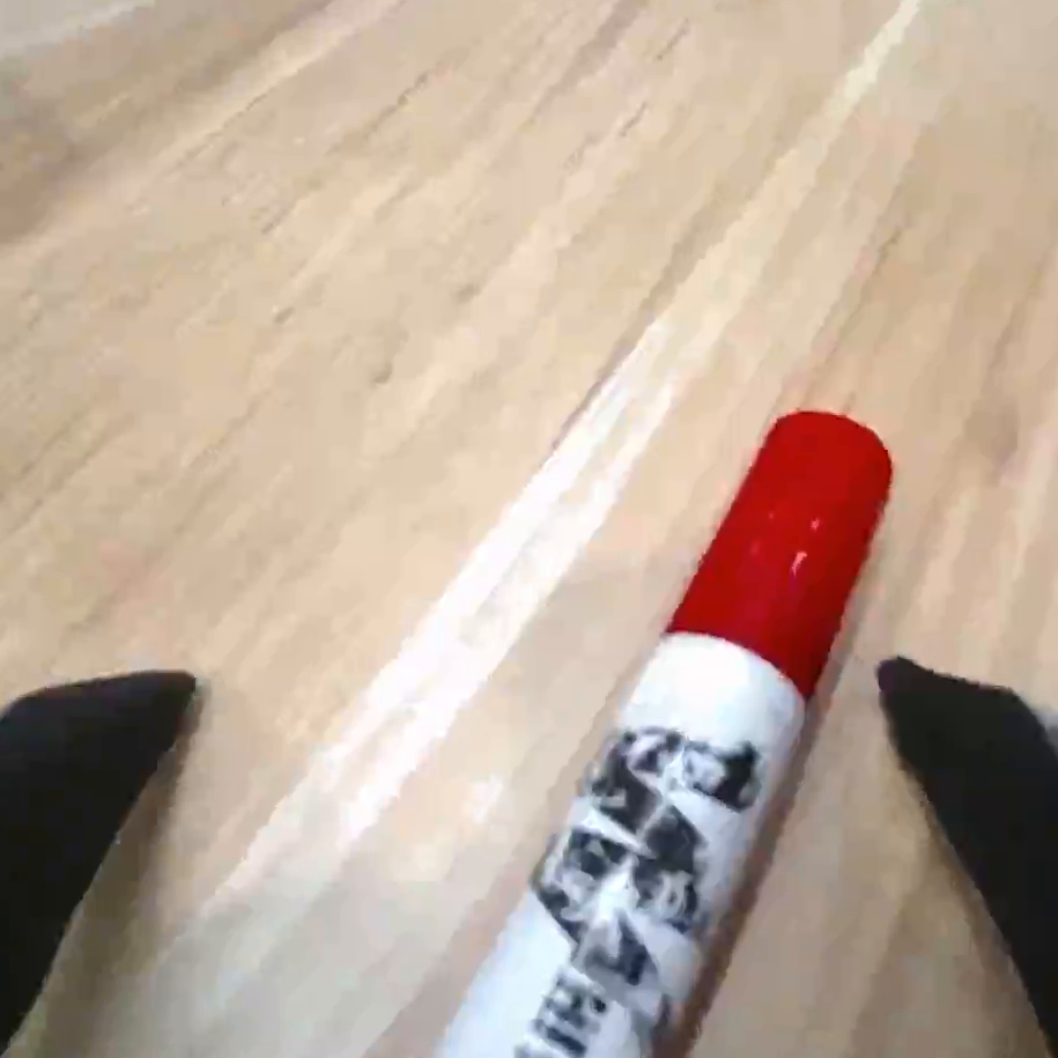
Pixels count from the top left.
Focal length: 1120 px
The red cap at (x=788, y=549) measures 1.6 cm across.
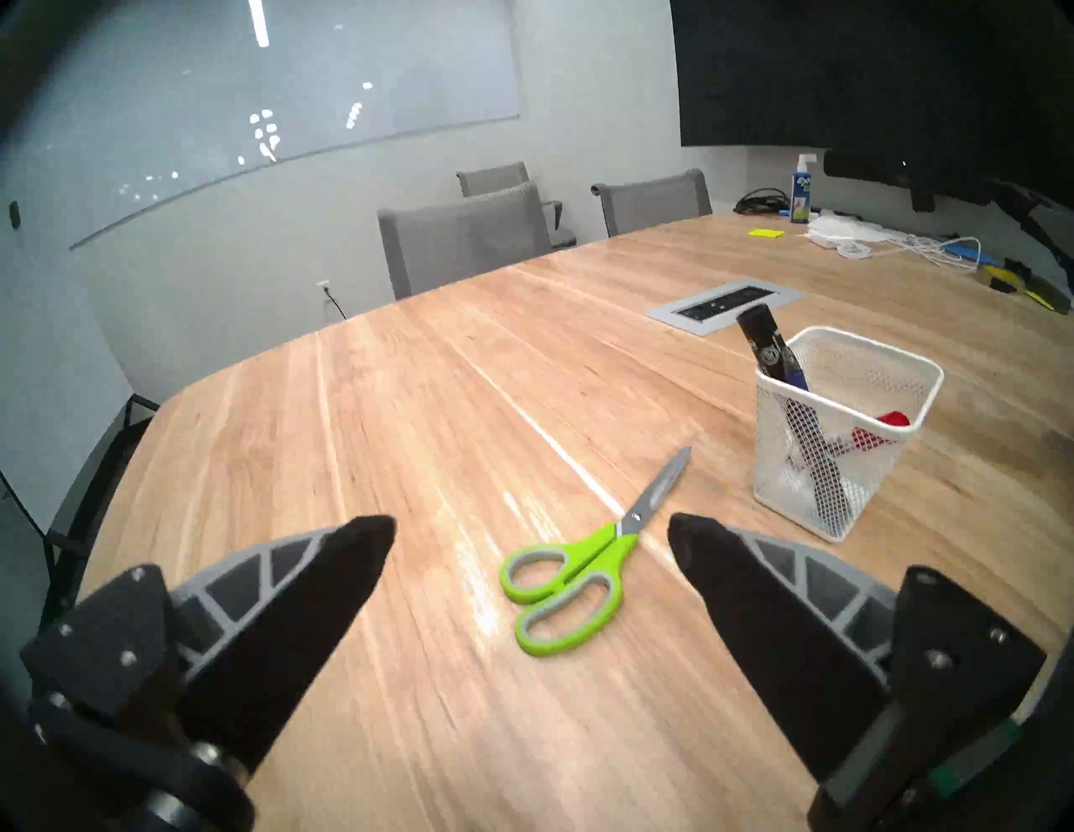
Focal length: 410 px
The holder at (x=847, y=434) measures 8.9 cm across.
